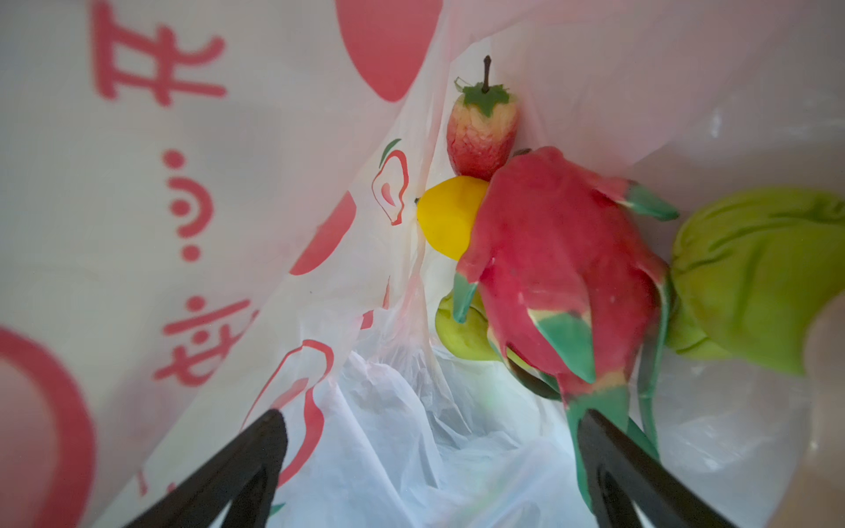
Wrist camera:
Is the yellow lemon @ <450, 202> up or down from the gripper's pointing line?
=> up
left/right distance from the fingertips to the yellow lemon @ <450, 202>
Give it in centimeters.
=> right by 1.8 centimeters
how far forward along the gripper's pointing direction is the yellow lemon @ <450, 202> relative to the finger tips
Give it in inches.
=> approx. 6.0 inches
